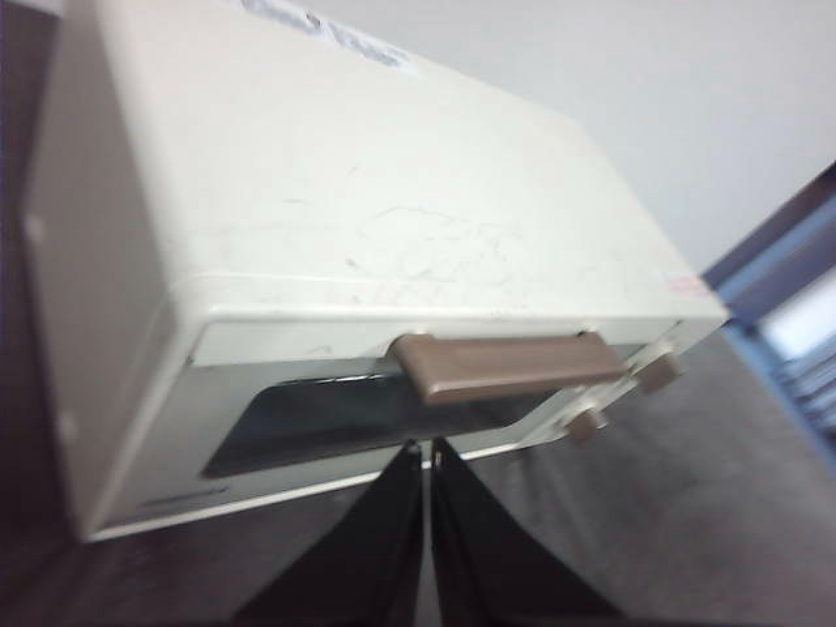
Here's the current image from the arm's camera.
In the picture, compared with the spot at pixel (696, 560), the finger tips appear higher.
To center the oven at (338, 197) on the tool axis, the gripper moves 3.5cm left and 3.3cm up.
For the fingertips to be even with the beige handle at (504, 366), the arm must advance 10.9cm.
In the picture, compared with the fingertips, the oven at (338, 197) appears higher.
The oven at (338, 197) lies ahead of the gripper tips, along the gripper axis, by 11.8cm.
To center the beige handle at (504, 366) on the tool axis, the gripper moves 3.2cm right and 3.5cm down.
